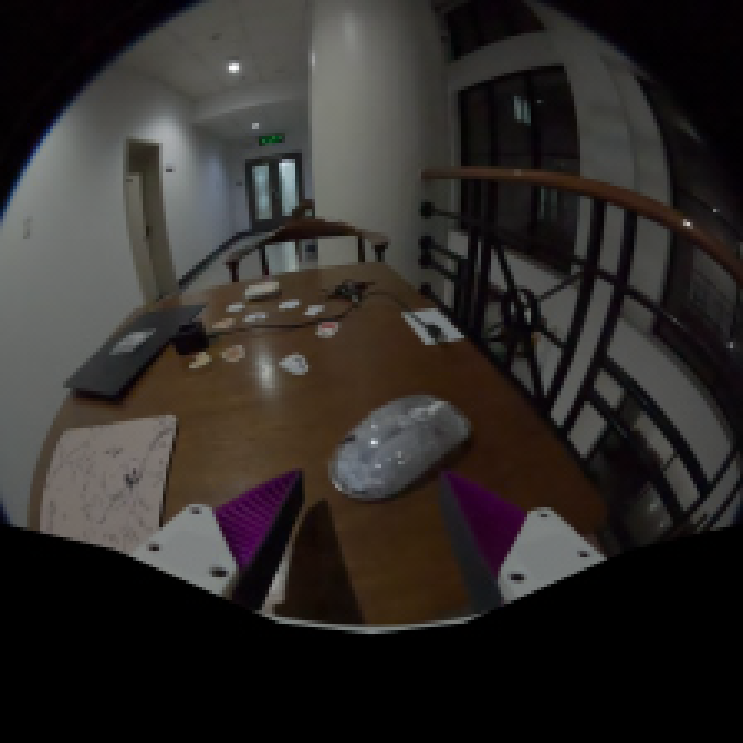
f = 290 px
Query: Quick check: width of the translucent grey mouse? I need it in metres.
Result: 0.062 m
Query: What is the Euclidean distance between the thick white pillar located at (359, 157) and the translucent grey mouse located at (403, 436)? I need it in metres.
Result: 1.533 m
